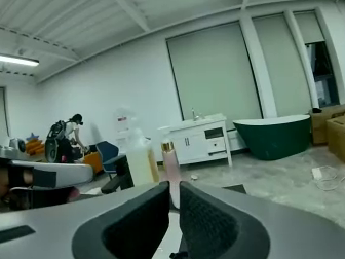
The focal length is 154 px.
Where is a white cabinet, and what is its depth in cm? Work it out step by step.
Location: (198, 141)
Edges: (191, 121), (199, 161)
Size in pixels = sqrt((199 - 191)^2 + (161 - 121)^2) = 41 px
True size: about 67.0 cm
Depth = focal length * true size / size in pixels = 154 * 67.0 / 41 = 251.7 cm
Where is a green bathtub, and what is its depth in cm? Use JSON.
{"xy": [298, 135], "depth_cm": 190.7}
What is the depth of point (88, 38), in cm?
283.0
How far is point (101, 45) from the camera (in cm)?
309.2
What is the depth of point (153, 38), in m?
3.063
